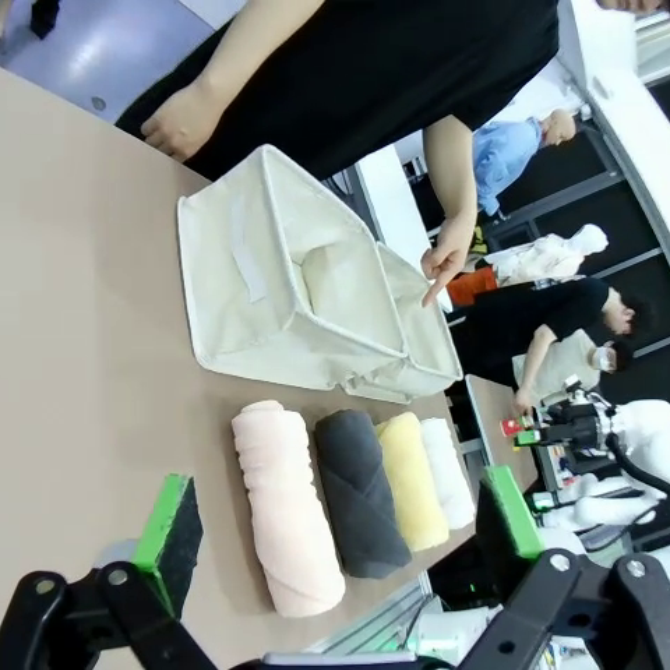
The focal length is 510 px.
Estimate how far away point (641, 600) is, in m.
0.077
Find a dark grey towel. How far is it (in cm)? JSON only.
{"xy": [370, 545], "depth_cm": 55.8}
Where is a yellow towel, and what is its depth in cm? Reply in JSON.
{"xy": [423, 529], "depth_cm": 71.6}
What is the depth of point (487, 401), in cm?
226.1
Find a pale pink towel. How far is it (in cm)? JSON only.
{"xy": [293, 536], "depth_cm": 44.5}
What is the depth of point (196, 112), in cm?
55.4
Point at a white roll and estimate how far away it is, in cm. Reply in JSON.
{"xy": [451, 487], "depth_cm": 84.4}
